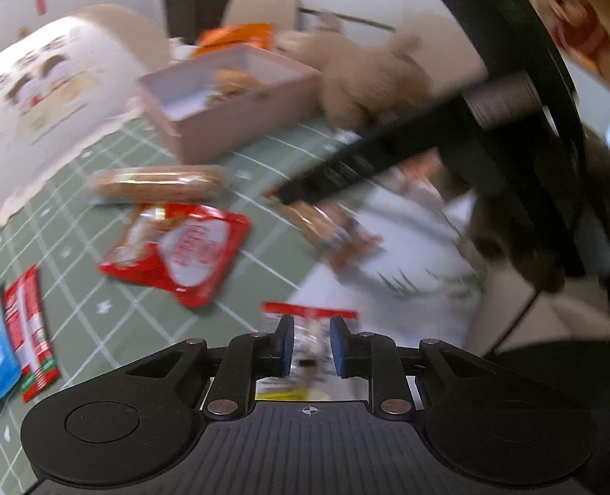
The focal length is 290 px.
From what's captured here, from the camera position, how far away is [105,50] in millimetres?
323

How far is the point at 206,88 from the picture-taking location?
0.414 metres

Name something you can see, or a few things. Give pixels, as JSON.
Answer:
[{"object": "red-edged clear snack packet", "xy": [310, 325]}]

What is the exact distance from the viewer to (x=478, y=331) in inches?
8.02

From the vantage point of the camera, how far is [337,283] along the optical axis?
233 millimetres

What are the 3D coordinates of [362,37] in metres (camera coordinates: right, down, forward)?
(0.229, -0.843, 0.945)

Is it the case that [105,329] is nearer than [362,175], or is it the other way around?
[362,175]

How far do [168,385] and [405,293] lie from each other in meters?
0.201

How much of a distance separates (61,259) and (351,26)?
1.228 m

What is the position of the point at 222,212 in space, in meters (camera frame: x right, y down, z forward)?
(-0.076, -0.032, 0.263)

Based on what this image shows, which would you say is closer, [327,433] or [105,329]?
[327,433]

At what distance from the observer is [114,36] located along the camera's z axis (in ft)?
1.067

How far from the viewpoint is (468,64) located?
0.617 m

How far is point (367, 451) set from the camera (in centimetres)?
4.6

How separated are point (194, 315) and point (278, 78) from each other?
36.1cm

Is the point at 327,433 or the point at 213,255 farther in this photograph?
the point at 213,255

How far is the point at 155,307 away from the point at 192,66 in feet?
1.228

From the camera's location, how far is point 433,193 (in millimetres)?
271
